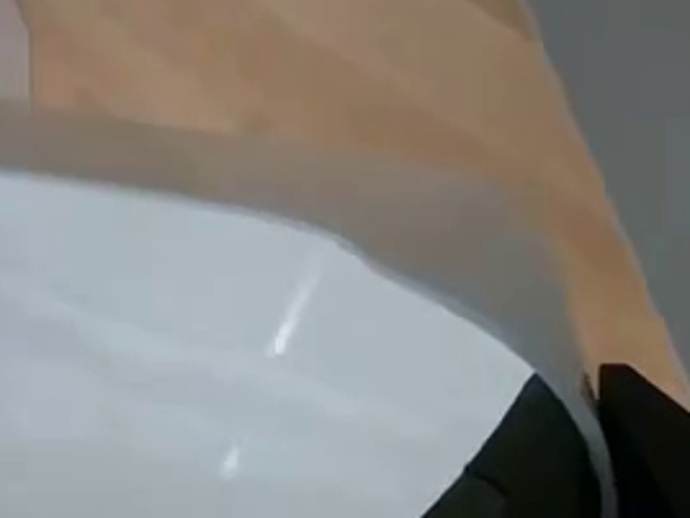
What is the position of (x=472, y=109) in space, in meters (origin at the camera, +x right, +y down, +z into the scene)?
(0.046, -0.054, 0.298)

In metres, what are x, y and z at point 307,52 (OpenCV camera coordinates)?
(-0.013, -0.080, 0.336)

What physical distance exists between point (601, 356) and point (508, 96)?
0.11m

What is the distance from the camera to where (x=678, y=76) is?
22.1 cm

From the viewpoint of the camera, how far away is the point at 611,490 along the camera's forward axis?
84 mm

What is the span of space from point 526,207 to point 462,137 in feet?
0.12

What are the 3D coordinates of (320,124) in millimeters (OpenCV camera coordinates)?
(-8, -54, 350)

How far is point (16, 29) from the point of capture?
440 millimetres

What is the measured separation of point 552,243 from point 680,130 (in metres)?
0.09

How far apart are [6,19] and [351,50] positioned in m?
0.20

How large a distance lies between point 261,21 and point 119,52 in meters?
0.09

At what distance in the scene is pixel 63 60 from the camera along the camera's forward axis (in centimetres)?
43.9

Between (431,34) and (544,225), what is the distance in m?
0.08

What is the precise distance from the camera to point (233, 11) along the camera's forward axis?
35.1 cm

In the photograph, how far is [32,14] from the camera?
436mm

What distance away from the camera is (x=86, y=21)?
1.355ft

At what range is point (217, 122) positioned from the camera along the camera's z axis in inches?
15.34

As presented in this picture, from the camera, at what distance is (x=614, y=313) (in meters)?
0.30
